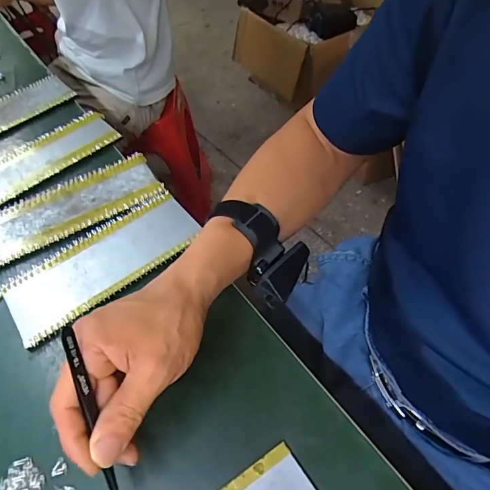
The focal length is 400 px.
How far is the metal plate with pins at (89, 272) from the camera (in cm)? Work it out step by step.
Edge pixels: (13, 320), (185, 210)
True size ≈ 20.8 cm
Apparent size = √((185 - 13)² + (320 - 210)²) = 204 px
Distance from the camera = focal length · true size / apparent size = 400 · 20.8 / 204 = 40.8 cm
